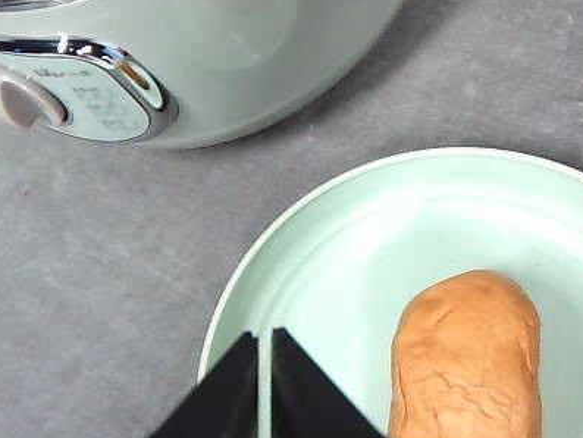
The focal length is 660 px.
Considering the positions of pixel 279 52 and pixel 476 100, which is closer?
pixel 279 52

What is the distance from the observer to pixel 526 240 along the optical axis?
28.0 cm

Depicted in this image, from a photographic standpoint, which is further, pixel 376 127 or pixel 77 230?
pixel 77 230

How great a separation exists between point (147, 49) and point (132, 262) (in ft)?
0.42

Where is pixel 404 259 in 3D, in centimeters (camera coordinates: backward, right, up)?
(-29.4, 4.9, -1.8)

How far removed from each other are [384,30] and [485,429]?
0.600 ft

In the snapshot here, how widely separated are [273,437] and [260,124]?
215 mm

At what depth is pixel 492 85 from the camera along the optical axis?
0.32m

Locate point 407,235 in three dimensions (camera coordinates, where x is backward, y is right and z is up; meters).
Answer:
(-0.295, 0.051, -0.007)

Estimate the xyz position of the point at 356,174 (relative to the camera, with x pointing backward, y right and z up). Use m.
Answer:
(-0.289, 0.028, 0.020)

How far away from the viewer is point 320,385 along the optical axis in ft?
0.34

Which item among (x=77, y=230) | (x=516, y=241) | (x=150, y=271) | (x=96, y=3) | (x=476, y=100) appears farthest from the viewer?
(x=77, y=230)

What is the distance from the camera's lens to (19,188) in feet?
1.25

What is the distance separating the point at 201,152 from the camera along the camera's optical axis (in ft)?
1.15

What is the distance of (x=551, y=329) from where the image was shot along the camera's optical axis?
0.879ft

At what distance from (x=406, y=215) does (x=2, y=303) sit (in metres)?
0.22

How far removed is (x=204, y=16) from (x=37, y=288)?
0.616 ft

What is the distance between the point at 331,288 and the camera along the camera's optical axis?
0.30 metres

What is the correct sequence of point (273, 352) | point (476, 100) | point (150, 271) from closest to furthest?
point (273, 352) < point (476, 100) < point (150, 271)

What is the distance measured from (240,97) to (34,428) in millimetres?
189

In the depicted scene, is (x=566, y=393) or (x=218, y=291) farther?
(x=218, y=291)

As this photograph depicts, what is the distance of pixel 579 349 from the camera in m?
0.26

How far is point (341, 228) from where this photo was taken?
299 millimetres
